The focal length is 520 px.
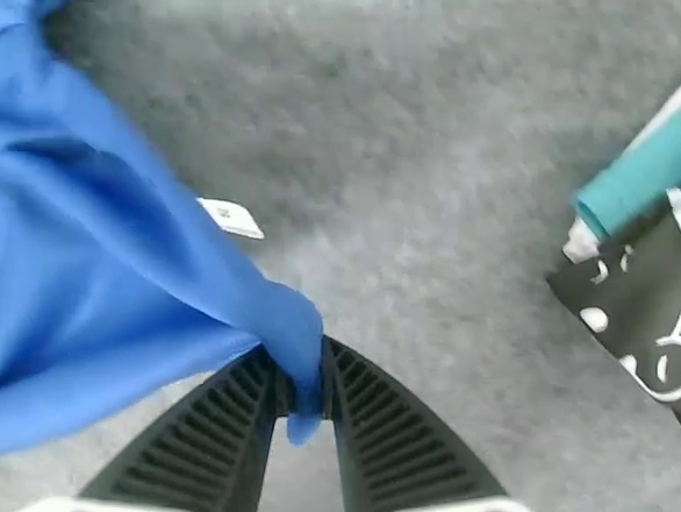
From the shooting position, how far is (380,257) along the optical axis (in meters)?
0.254

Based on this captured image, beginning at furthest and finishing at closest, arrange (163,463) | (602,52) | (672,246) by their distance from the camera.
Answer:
(602,52) → (672,246) → (163,463)

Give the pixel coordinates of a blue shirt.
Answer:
[102,275]

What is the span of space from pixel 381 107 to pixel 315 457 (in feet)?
0.582

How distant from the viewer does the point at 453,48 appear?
23.5cm

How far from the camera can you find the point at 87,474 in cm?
27.8

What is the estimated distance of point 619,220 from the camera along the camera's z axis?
0.216 metres

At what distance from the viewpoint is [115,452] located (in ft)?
0.904

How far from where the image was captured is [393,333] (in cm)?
26.1

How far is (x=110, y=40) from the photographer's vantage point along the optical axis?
0.238 meters

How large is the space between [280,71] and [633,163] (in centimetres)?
15.5

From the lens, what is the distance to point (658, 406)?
266 mm

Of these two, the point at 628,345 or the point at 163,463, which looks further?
the point at 628,345

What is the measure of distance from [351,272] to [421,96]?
0.088m

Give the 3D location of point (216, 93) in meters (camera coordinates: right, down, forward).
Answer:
(-0.056, -0.074, 0.241)

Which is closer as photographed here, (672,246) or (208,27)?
(672,246)

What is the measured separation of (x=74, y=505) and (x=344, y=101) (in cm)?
20.2

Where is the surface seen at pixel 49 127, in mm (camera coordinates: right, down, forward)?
(-100, -44, 182)
